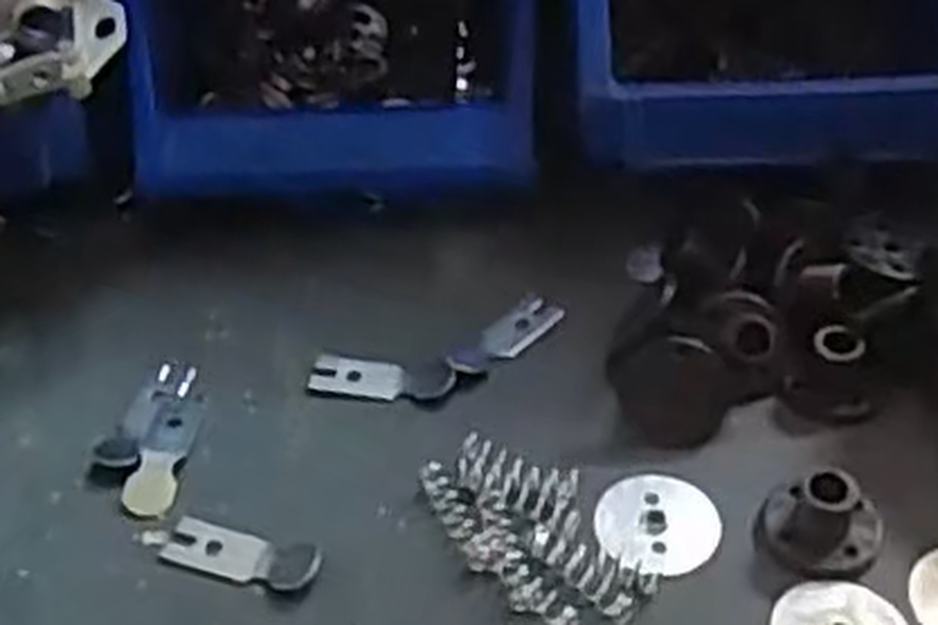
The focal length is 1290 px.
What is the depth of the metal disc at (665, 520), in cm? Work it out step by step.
Endpoints: (592, 526), (722, 526)
Actual size ≈ 5.0 cm
Size in pixels = 722 − 592 = 130 px
Distance from the camera = focal length × actual size / size in pixels = 1290 × 5.0 / 130 = 49.6 cm
